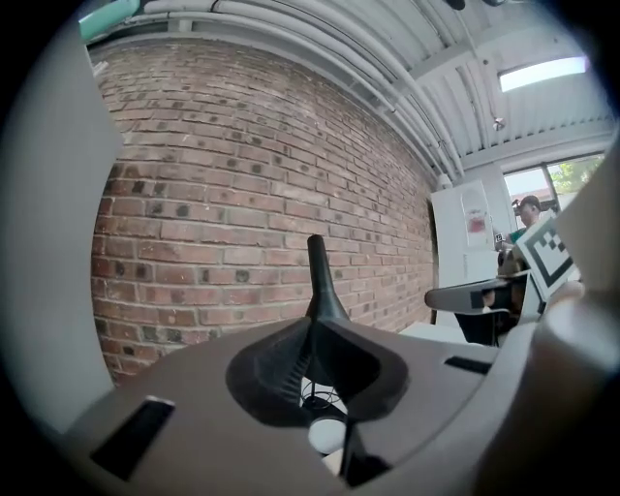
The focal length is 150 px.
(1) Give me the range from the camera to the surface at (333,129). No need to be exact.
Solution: 64 cm
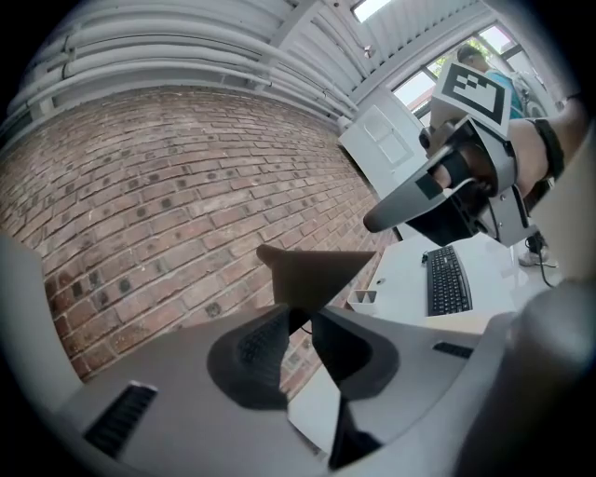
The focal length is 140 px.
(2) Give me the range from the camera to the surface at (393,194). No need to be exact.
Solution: 10 cm
